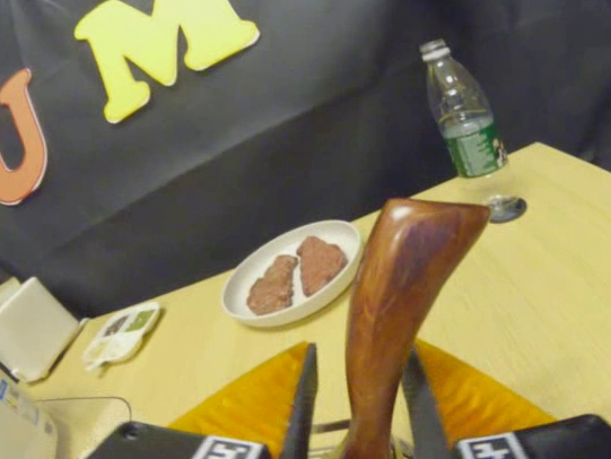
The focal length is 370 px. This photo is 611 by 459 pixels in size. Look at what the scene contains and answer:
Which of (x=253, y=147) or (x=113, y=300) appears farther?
(x=113, y=300)

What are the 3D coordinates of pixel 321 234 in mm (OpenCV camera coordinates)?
(23, 9, 540)

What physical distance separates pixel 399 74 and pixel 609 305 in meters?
0.533

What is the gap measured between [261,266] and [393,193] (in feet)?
0.953

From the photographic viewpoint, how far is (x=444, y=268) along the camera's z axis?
0.092 metres

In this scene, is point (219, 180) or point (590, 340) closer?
point (590, 340)

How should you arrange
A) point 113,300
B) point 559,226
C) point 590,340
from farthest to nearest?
point 113,300 > point 559,226 > point 590,340

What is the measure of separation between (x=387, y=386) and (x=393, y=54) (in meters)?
0.613

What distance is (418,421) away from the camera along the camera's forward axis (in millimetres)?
90

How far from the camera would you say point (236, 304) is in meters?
0.471

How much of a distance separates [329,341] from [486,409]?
0.268 m

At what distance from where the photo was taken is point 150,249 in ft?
2.336

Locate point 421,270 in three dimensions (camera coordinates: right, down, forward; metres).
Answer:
(0.030, 0.013, 0.092)

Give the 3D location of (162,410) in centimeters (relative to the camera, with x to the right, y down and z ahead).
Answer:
(-17.1, 23.6, 34.7)

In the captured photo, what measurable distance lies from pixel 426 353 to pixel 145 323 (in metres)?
0.547

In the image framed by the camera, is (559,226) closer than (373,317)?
No

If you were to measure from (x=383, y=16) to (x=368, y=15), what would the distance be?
26 millimetres

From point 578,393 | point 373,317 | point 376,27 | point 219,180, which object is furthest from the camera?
point 219,180

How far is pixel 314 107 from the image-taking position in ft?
1.976

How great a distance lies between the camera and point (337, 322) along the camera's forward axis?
365 mm

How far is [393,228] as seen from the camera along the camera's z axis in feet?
0.299

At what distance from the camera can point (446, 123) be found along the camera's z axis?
0.343 meters

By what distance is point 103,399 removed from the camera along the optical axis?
41.1cm
